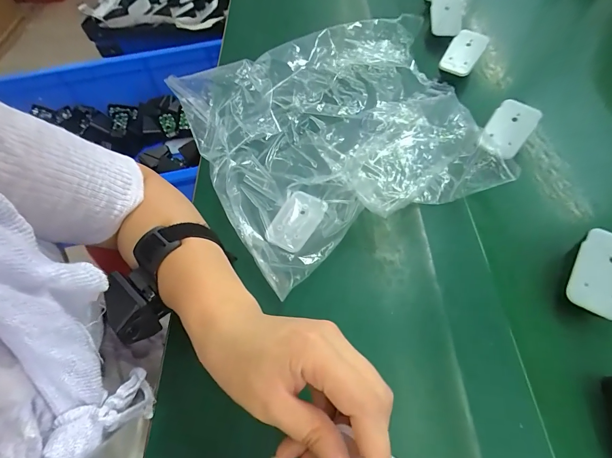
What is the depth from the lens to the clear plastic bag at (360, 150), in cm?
34.6
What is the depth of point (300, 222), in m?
0.314
